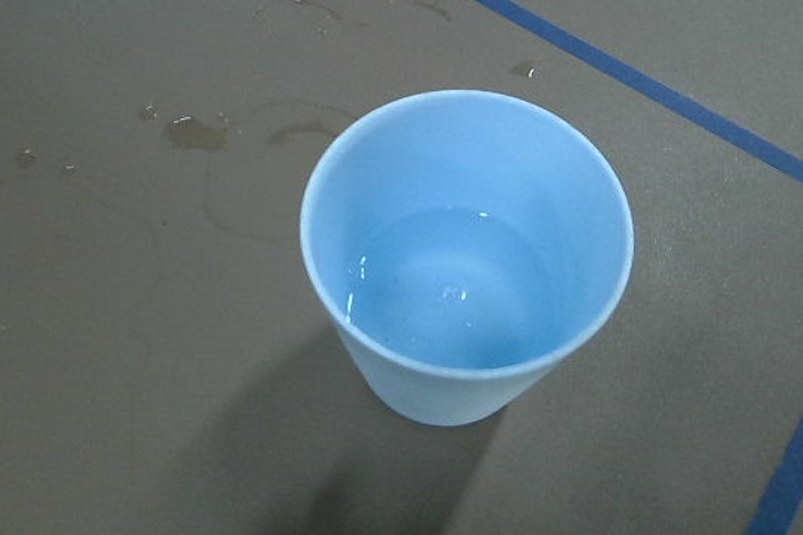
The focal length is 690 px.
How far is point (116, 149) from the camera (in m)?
0.272
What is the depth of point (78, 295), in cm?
23.9
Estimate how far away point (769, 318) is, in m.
0.237
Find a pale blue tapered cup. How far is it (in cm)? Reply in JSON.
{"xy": [466, 251], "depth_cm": 22.6}
